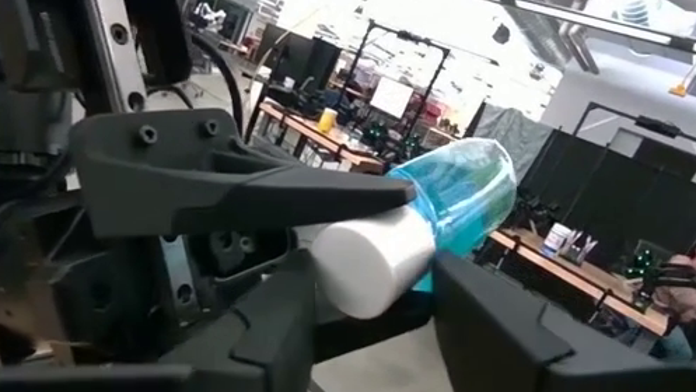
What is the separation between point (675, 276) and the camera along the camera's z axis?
283.9cm

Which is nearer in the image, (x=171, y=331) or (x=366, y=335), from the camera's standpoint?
(x=366, y=335)

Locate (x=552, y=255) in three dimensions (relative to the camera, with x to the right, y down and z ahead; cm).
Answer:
(127.5, 37.2, 287.7)

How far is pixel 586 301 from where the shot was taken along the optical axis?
276.9cm

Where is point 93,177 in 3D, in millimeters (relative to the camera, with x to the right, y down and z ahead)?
(-59, -4, 104)

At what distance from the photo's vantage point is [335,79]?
436.1 centimetres

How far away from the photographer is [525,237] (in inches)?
121.75

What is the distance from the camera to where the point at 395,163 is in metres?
3.598

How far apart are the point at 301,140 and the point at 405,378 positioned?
2.140 m

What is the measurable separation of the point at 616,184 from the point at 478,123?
1674mm

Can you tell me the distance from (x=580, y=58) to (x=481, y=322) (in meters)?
5.293

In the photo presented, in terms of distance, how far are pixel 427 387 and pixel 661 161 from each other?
273.2 centimetres

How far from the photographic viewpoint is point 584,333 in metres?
0.068

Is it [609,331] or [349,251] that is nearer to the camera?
[349,251]

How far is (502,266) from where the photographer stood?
307.3 cm

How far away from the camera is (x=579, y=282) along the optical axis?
2.670 metres

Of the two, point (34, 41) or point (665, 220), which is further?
point (665, 220)

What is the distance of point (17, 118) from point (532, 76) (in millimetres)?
5330

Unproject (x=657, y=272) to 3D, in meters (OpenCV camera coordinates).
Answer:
(1.920, 0.474, 2.868)

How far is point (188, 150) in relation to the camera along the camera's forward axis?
13.1cm

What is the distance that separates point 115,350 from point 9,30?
0.294 ft

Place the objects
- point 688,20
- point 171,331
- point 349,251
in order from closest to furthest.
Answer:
point 349,251 < point 171,331 < point 688,20

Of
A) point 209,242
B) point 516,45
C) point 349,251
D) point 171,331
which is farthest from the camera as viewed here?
point 516,45
